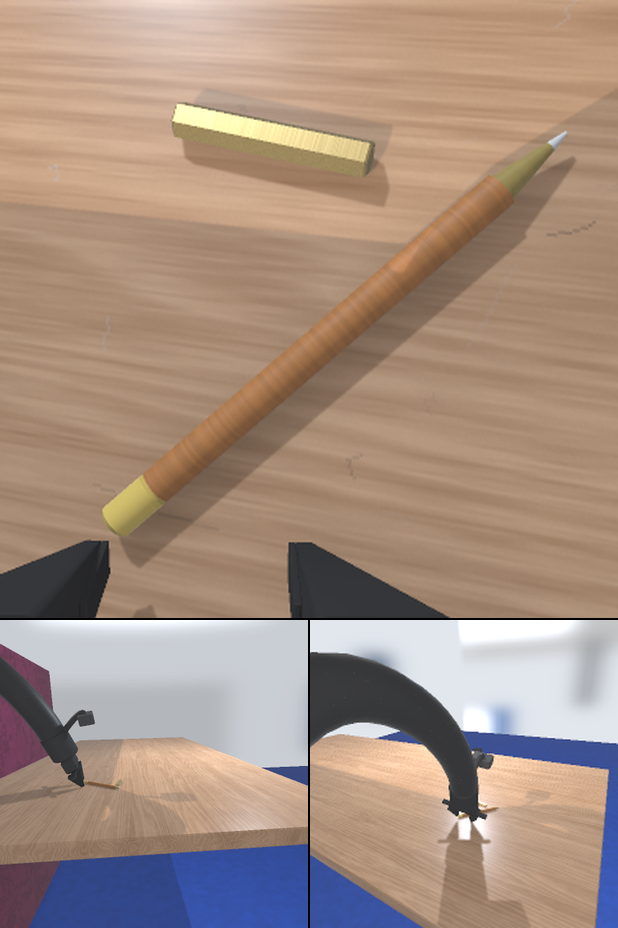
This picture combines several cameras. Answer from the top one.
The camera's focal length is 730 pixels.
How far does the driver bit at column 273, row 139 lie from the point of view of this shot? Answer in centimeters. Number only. 16.2
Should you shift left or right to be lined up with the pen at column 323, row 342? right
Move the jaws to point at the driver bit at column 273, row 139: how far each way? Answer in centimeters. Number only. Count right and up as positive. [1.6, 8.4]
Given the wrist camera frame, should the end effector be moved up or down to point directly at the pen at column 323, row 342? up
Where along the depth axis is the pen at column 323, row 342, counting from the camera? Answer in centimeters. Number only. 15.3
